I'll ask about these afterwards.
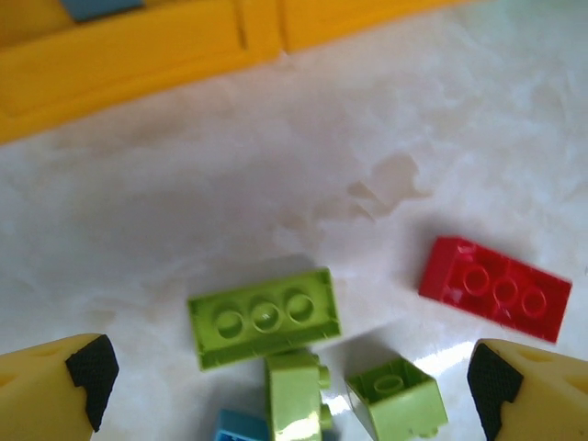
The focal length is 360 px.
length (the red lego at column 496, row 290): 6.7 cm.
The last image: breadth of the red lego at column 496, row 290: 3.0 cm.
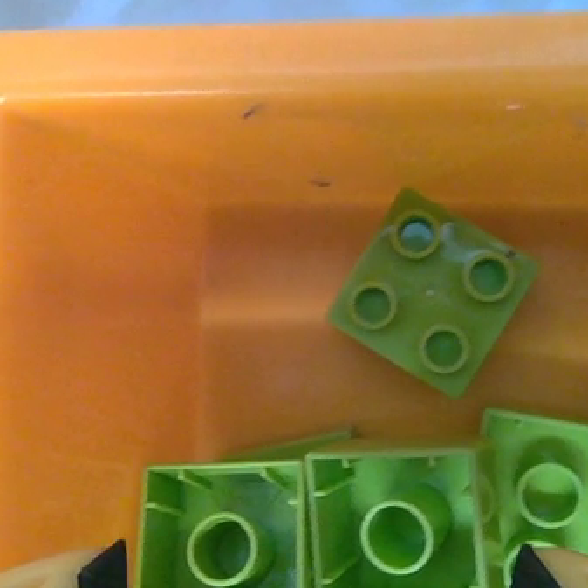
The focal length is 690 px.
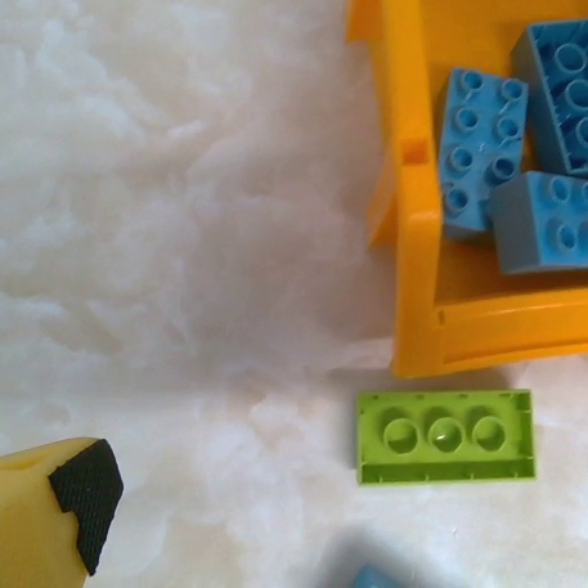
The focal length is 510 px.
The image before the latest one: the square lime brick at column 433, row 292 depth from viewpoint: 13.3 cm.
